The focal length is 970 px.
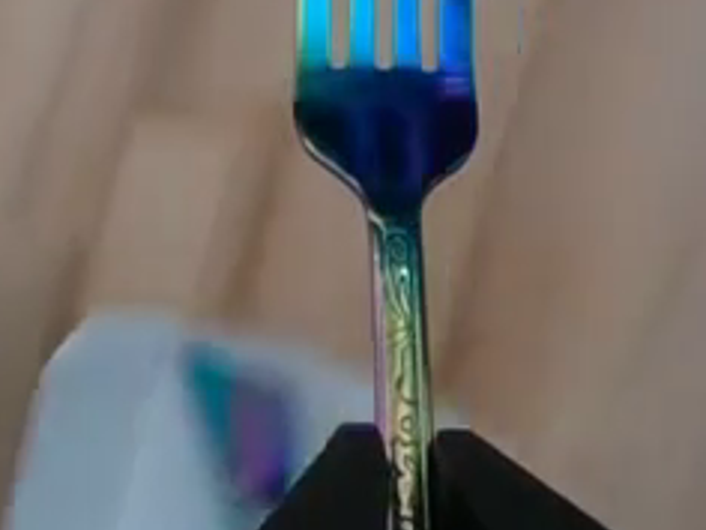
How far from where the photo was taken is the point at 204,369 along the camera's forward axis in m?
0.302

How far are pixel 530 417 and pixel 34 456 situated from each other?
0.169 meters

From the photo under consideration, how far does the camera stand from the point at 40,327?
0.373 meters

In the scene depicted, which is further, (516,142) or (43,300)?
(43,300)

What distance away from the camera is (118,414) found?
1.047ft

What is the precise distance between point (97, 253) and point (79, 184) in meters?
0.027

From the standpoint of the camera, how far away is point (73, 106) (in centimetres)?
36.8

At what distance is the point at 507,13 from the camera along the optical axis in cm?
34.0

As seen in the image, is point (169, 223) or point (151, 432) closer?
point (151, 432)

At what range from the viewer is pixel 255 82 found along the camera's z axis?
35.5cm

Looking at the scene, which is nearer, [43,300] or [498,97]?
[498,97]

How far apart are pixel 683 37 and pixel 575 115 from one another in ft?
0.141

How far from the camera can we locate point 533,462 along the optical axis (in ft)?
1.128

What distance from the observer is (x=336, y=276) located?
353 millimetres

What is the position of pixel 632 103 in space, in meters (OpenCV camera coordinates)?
(0.095, -0.055, 0.334)

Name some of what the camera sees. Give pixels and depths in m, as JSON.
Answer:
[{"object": "white tray", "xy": [154, 471], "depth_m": 0.353}]

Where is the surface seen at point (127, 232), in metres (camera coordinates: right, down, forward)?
(-0.086, -0.012, 0.366)

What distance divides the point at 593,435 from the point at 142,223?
0.182m
